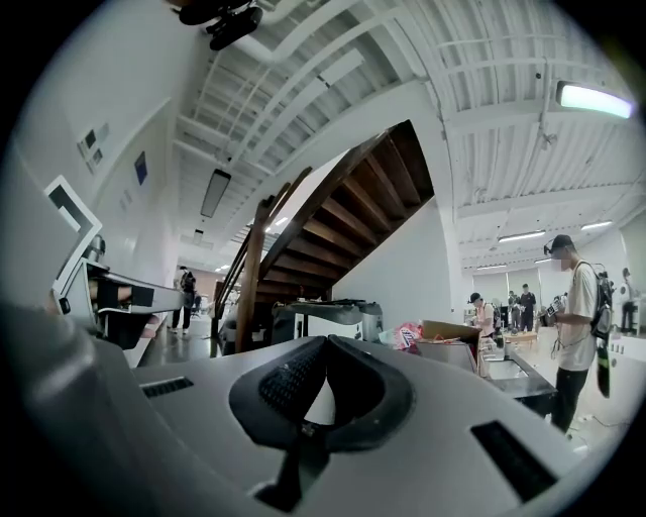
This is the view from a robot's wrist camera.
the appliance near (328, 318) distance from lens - 1.01 m
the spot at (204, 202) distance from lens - 1.83 m
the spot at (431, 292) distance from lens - 1.72 m
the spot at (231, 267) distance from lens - 2.60 m
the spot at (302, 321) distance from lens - 1.07 m
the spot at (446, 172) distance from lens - 1.30 m
